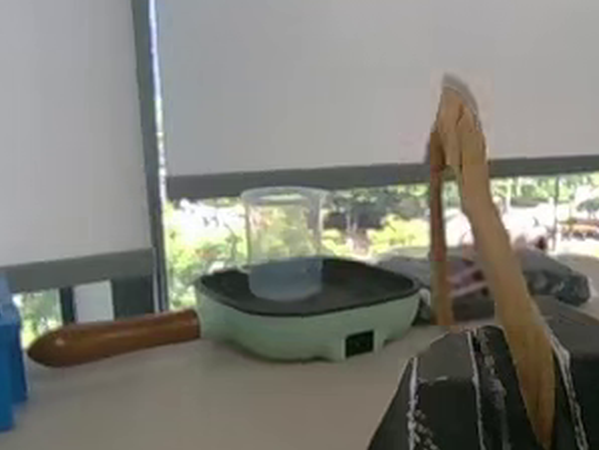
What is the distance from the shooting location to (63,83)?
0.855 m

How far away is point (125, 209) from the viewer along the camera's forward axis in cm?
90.2

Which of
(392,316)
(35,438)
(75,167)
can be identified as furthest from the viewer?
(75,167)

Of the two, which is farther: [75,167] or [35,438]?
[75,167]

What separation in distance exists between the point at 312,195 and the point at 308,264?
6.3cm

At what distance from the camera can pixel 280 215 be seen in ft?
2.372

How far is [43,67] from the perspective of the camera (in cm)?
84.7

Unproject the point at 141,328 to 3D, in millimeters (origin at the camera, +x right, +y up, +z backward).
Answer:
(-127, -86, -676)

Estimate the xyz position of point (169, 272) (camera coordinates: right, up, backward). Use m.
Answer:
(-0.149, -0.057, -0.974)

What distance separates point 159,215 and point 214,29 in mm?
217

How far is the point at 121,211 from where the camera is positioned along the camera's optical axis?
0.900 m

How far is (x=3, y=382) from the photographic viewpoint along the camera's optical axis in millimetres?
548

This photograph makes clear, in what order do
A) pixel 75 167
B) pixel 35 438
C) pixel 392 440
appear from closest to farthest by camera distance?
pixel 392 440 < pixel 35 438 < pixel 75 167

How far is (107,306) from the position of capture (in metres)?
0.970

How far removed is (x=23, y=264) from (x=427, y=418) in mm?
845

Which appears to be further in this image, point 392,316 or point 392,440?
point 392,316

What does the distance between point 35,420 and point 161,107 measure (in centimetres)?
43.7

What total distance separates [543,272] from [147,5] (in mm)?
495

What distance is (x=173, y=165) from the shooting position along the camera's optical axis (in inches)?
36.85

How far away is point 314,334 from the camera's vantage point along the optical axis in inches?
25.50

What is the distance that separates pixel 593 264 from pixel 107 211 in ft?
1.866

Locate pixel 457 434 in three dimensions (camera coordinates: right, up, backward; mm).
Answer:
(13, -18, -64)

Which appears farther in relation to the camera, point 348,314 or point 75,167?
point 75,167
